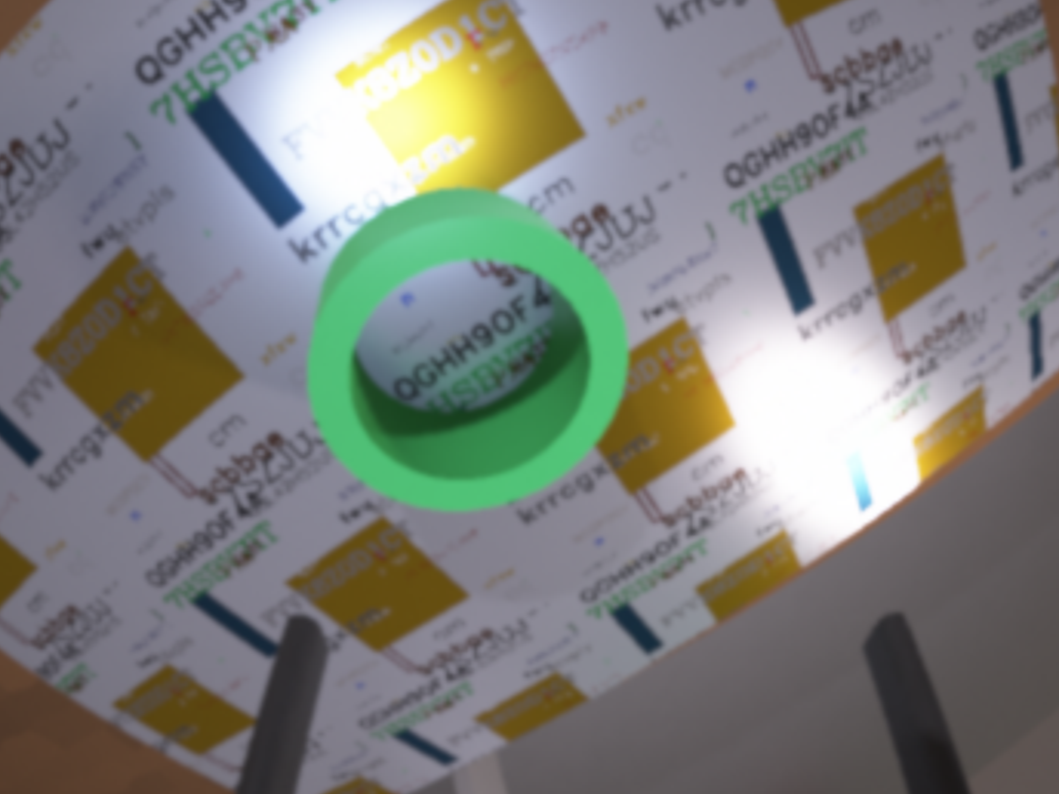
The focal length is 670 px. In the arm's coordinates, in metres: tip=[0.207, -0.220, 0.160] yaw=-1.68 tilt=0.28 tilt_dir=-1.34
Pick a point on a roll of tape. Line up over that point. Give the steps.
Roll of tape: at (491, 432)
Going straight down, the gripper lands at: (476, 333)
Error right in the image ≈ 0.000 m
Error up in the image ≈ -0.031 m
Image right, in the arm's axes = (cos(yaw), sin(yaw)) = (cos(-1.68), sin(-1.68)) = (-0.109, -0.994)
Image up, in the arm's axes = (-sin(yaw), cos(yaw)) = (0.994, -0.109)
Move = error right × image right + error up × image up = 0.000 × (-0.109, -0.994) + (-0.031) × (0.994, -0.109) = (-0.031, 0.003) m
Goal = tip + move = (0.207, -0.220) + (-0.031, 0.003) = (0.176, -0.217) m
Distance to move = √((-0.031)² + 0.003²) = 0.031 m
Lined up already (within 0.02 m)? 0.031 ≥ 0.02, so no
